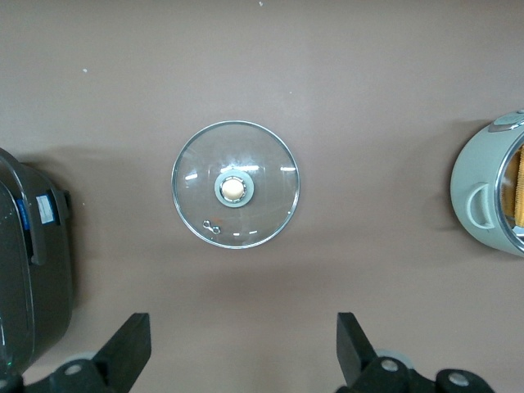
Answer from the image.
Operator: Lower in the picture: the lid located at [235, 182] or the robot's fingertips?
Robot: The robot's fingertips
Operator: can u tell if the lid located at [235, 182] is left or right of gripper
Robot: Left
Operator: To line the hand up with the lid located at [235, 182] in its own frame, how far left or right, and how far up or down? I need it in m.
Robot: 0.041 m left, then 0.059 m up
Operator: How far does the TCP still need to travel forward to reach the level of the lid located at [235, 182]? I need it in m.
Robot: 0.389 m
